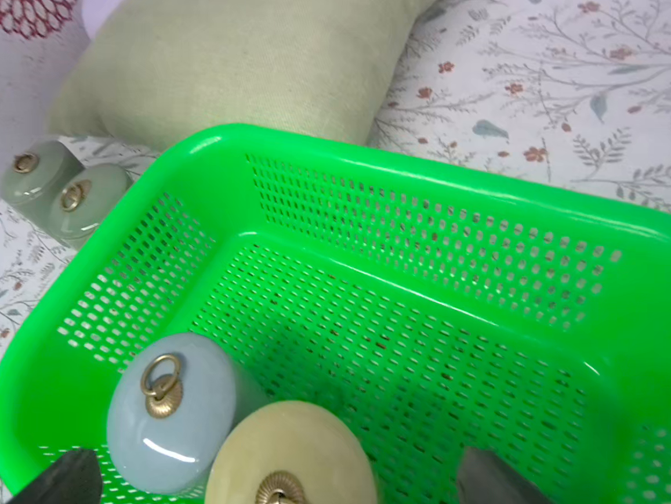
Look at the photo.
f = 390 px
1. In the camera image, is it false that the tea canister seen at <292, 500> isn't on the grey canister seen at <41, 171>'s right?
Yes.
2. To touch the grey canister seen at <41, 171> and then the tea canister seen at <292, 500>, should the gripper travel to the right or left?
Right.
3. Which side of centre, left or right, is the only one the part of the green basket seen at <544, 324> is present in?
Right.
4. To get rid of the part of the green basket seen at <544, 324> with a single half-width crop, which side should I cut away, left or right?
Right.
